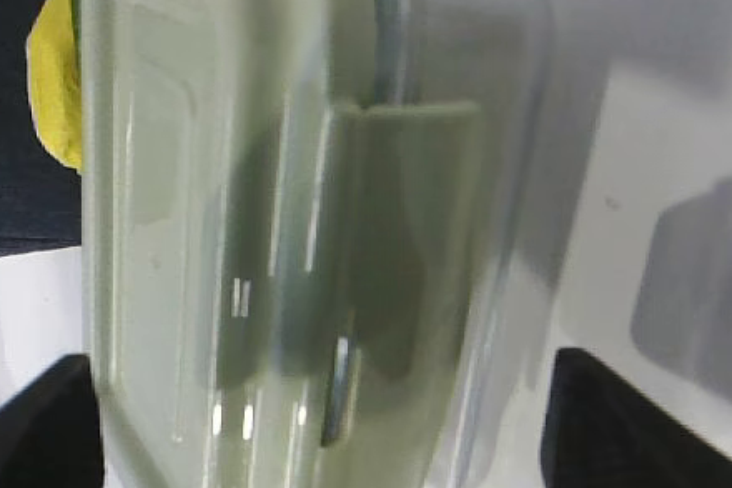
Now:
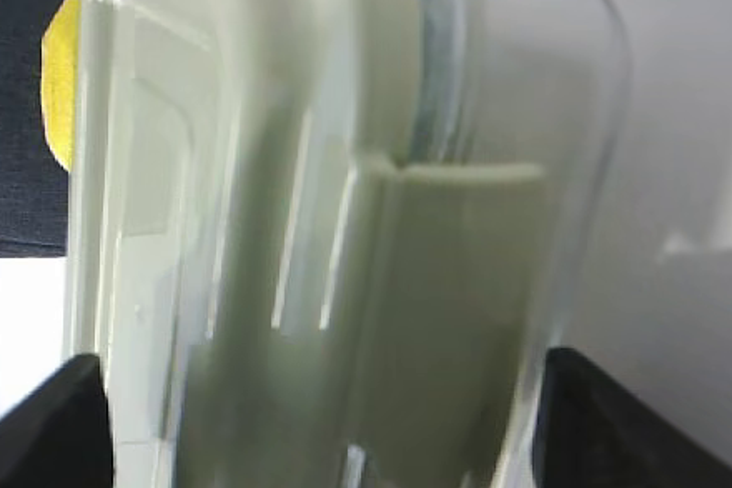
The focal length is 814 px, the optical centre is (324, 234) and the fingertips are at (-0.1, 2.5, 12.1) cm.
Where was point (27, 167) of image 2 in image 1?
[18, 166]
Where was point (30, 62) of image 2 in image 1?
[14, 68]
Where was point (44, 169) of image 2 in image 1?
[34, 167]
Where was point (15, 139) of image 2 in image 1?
[5, 141]
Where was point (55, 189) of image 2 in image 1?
[46, 184]
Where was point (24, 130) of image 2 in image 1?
[12, 133]
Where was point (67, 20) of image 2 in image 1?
[47, 22]
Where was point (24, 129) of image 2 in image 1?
[12, 131]
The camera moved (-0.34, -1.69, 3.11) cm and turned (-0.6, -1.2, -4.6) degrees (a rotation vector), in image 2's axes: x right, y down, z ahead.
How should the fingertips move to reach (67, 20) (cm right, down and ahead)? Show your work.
In image 1: (47, 22)
Lens distortion: small
With the camera's turn undone = (47, 22) rotated by (0.6, 1.2, 4.6) degrees = (83, -6)
Shift in y = -6 - 20 = -26 px
Pixels from centre = -6 - 234 = -240 px
Depth = (focal length · move down - pixels from centre · move ahead) / shift = (814 · (-1.69) - (-240) · 3.11) / (-26) = (-1375.66 - (-746.4)) / (-26) = -629.26 / (-26) = 24.2 cm
Right of the camera = (x - centre x) · depth / focal length = (67 - 324) · 24.2 / 814 = -7.6 cm
Down from the camera = (y - centre y) · depth / focal length = (20 - 234) · 24.2 / 814 = -6.4 cm
Offset = (right, down, depth) - fingertips = (-7.6, -6.4, 24.2) - (-0.1, 2.5, 12.1) = (-7.5, -8.9, 12.1) cm
Would closing now pinch that exact spot? no
